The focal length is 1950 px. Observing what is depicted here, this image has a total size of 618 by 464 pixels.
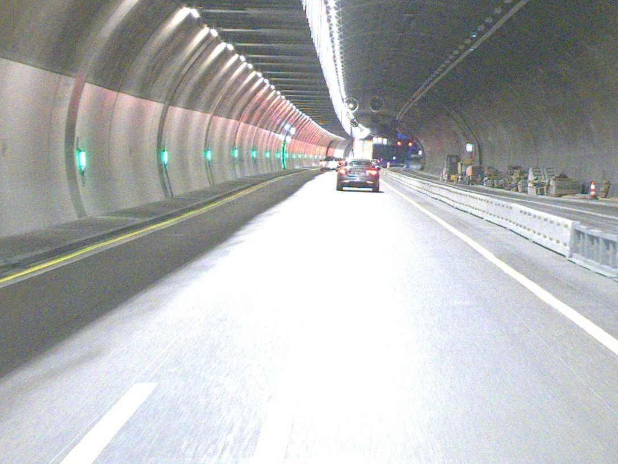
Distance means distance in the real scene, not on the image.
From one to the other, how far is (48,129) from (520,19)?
44820 millimetres

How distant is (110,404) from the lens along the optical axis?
11.8 m

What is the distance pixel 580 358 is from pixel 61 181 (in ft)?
81.7

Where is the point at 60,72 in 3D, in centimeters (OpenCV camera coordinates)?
(-475, -303, 3736)

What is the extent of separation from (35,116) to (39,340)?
20.3 metres

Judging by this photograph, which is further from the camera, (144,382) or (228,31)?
(228,31)

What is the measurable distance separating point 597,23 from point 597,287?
4704 cm

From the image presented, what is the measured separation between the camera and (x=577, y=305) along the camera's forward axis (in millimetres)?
19603

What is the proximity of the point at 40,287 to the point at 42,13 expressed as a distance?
12.3 m

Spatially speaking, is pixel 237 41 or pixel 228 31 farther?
pixel 237 41

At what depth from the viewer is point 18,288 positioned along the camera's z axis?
69.9 feet

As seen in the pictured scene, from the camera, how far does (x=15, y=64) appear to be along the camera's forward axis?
107ft

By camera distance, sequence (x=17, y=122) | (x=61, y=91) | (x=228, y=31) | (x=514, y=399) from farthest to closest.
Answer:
1. (x=228, y=31)
2. (x=61, y=91)
3. (x=17, y=122)
4. (x=514, y=399)

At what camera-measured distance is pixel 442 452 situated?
9952 millimetres

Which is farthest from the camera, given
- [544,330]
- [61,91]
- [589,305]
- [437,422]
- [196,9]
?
[196,9]

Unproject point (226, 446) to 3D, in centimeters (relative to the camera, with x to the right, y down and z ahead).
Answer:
(-42, 109, 1008)

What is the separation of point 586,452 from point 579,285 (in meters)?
12.6

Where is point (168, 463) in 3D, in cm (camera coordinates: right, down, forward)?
(-67, 111, 947)

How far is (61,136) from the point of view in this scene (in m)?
38.8

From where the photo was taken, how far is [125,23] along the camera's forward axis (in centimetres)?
4174

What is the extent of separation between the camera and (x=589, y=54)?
7632cm

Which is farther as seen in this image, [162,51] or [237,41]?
[237,41]

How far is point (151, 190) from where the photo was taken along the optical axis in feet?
175
